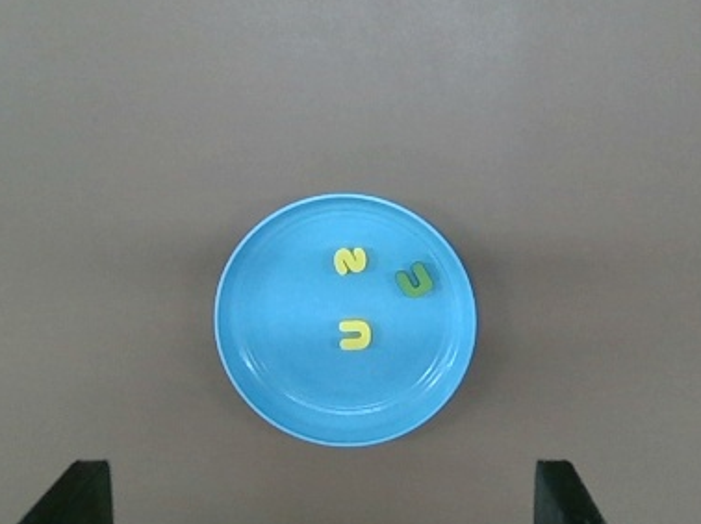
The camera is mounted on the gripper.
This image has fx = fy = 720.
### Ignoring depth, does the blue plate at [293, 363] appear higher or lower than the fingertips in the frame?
Higher.

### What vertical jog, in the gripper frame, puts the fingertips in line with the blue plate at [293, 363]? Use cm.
Down by 9.9 centimeters.

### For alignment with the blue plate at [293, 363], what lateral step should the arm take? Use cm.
Left by 5.1 centimeters.

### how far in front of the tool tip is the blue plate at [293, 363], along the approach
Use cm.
Around 39.5 centimeters.

